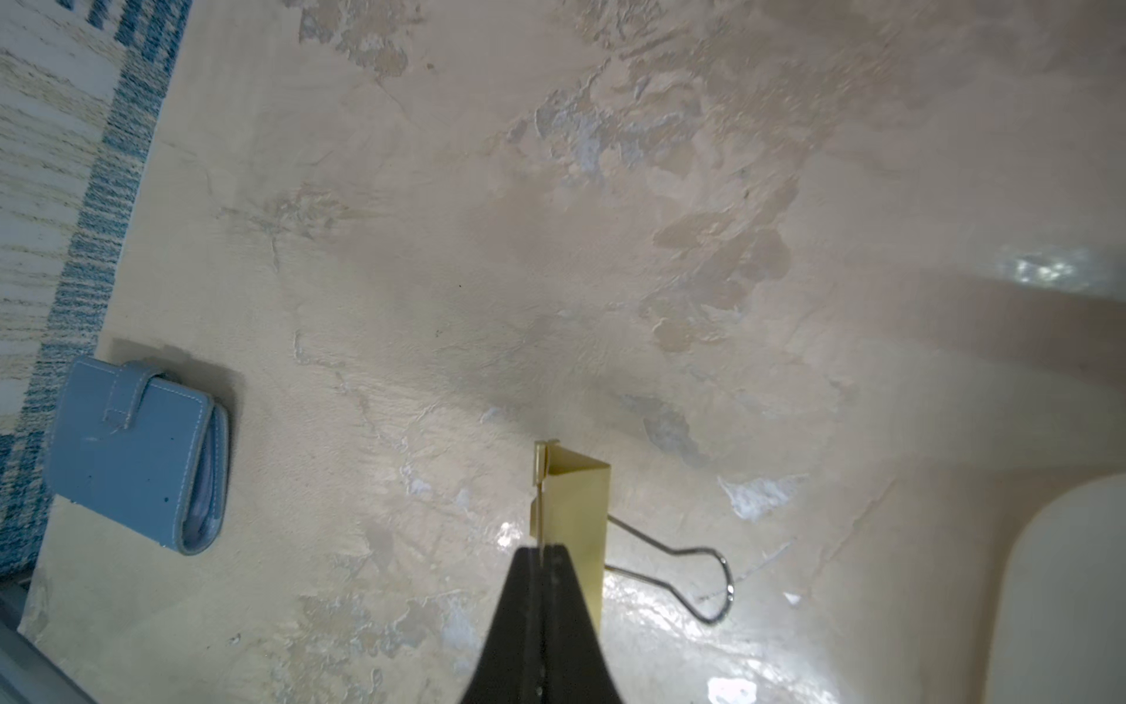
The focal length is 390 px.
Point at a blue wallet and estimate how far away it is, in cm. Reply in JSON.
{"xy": [136, 450], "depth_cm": 19.3}
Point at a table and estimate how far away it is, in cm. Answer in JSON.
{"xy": [487, 244], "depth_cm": 17.3}
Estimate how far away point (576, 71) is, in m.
0.166
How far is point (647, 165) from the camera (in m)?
0.158
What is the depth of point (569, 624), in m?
0.070
